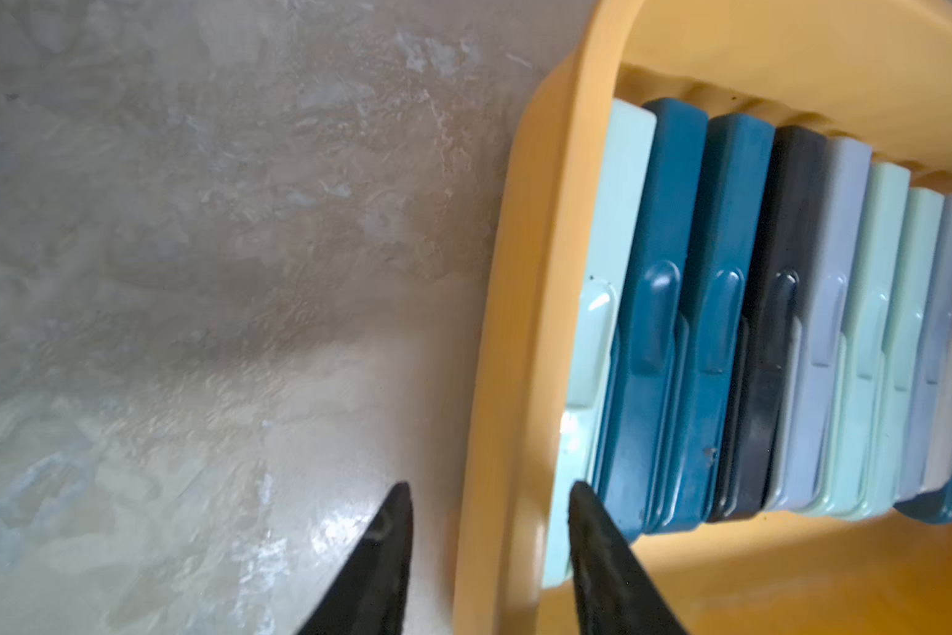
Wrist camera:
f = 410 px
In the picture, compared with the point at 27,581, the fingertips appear higher.
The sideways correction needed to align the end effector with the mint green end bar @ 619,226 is 34 millimetres right.
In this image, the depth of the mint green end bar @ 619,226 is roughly 119 millimetres.
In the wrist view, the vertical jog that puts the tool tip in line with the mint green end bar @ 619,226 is 44 millimetres up.
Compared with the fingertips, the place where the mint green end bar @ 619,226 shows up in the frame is higher.
